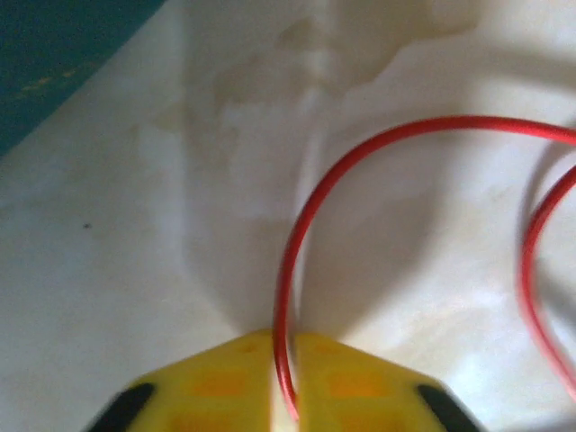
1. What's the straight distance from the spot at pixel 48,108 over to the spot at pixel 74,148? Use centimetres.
1.1 centimetres
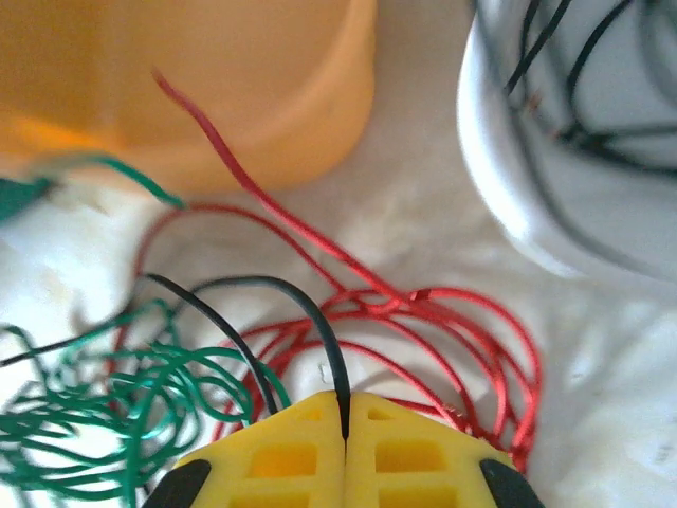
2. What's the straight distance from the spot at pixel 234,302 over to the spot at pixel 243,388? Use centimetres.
3.7 centimetres
